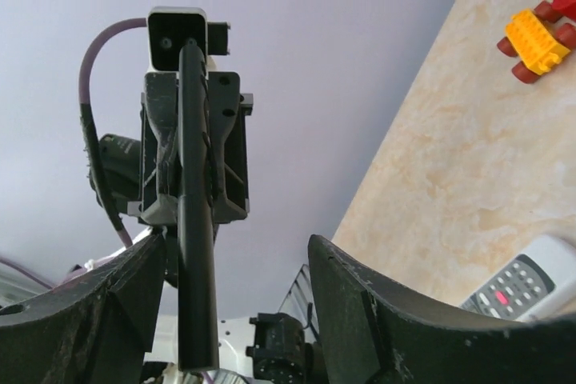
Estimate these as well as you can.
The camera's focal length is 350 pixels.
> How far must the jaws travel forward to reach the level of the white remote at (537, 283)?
0.049 m
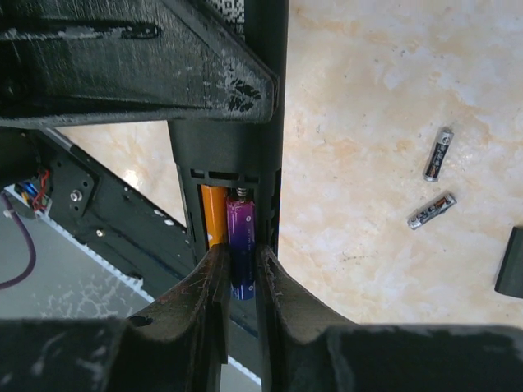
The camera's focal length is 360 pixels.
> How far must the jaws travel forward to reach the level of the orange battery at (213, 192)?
0.007 m
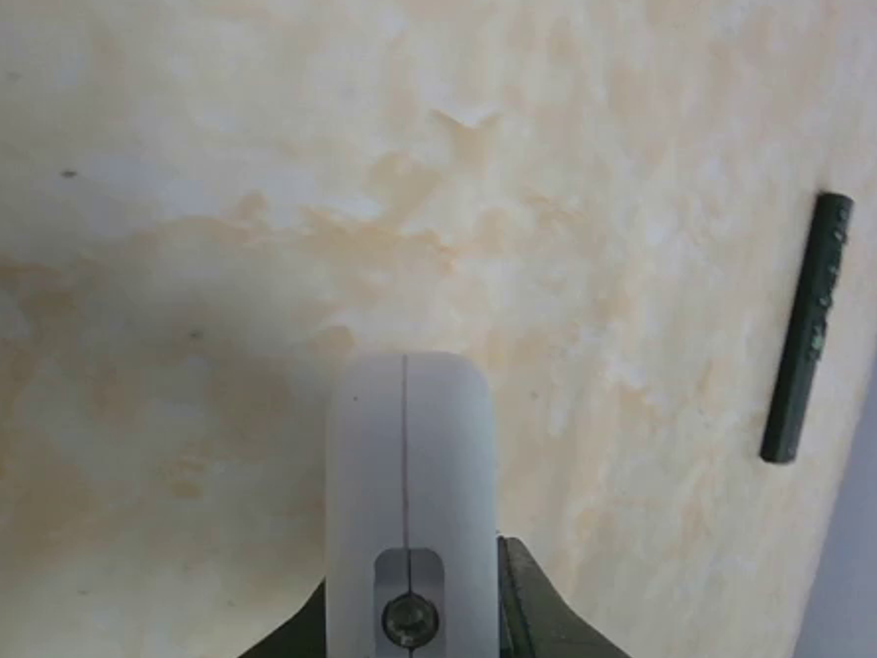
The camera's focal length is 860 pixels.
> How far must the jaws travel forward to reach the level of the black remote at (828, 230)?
0.308 m
